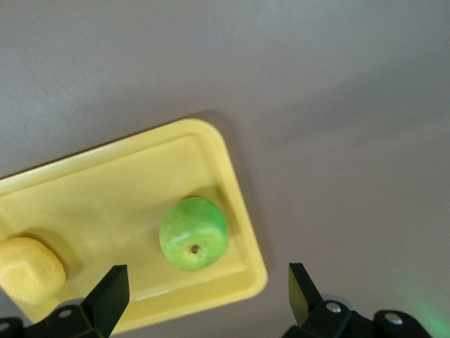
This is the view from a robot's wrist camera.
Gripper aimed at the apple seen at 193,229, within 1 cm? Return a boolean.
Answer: False
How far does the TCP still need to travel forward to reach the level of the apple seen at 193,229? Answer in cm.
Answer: Ignoring sideways offset, the apple seen at 193,229 is ahead of the fingertips along the gripper's pointing direction by 12.1 cm.
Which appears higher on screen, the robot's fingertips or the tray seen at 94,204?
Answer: The tray seen at 94,204 is higher in the photo.
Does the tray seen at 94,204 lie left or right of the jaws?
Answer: The tray seen at 94,204 is positioned to the gripper's left.
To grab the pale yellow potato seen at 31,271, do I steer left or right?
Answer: The pale yellow potato seen at 31,271 lies to the gripper's left.
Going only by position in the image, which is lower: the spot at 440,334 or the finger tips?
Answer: In the image, the spot at 440,334 appears lower than the finger tips.
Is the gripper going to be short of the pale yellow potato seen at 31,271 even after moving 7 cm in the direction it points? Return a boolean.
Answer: True
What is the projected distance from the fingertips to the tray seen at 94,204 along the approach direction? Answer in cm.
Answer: Along the tool axis, the tray seen at 94,204 sits beyond the tool tip by 17.6 cm.
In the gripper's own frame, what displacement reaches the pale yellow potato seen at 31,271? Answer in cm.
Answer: The fingertips will meet the pale yellow potato seen at 31,271 after a gripper-frame move of 21.5 cm left, 7.5 cm down and 14.5 cm forward.
